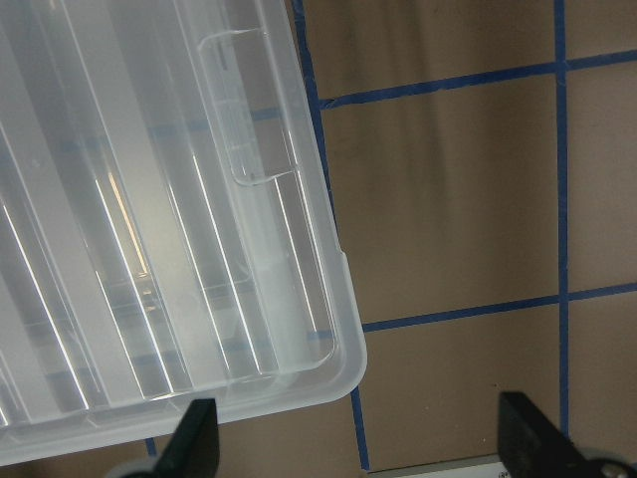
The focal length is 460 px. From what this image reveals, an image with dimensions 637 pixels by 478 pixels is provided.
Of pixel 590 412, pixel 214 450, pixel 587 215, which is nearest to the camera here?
pixel 214 450

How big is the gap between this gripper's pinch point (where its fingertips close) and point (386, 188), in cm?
32.6

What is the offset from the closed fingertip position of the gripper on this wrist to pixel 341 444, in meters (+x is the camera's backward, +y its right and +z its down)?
(-0.385, 0.010, 0.187)

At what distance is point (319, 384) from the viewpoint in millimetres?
331

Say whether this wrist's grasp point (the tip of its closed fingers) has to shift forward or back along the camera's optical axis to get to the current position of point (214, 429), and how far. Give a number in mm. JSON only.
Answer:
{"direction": "back", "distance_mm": 19}

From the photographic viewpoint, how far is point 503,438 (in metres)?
0.14

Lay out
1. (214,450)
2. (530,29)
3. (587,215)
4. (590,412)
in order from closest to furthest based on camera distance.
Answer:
(214,450), (530,29), (587,215), (590,412)

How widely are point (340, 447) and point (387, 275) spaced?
0.730ft

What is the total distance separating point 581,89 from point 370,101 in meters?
0.20

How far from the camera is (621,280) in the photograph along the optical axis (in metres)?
0.49

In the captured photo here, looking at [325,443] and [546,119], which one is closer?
[546,119]

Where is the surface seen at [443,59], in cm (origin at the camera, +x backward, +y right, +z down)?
(-43.2, 11.2, -16.6)

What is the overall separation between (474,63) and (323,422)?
1.374 feet

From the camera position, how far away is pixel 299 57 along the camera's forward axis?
0.43m

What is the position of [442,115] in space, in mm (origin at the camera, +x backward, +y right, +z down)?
(-446, 114, -117)

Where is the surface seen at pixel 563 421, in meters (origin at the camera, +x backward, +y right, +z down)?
(-0.542, 0.283, 0.220)

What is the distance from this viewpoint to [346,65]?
0.43 m

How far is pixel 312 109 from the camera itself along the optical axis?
44.2 cm

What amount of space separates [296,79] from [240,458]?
45.5cm

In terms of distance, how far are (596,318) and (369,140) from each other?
0.32m

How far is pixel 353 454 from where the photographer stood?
0.55 m

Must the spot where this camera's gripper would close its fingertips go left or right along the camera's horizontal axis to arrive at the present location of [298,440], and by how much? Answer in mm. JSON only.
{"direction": "left", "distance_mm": 42}

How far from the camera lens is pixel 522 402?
0.14m

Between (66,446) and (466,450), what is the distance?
0.43 metres

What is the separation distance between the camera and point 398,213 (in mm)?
471

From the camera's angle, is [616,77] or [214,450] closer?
[214,450]

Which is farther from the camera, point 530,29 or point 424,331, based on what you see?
point 424,331
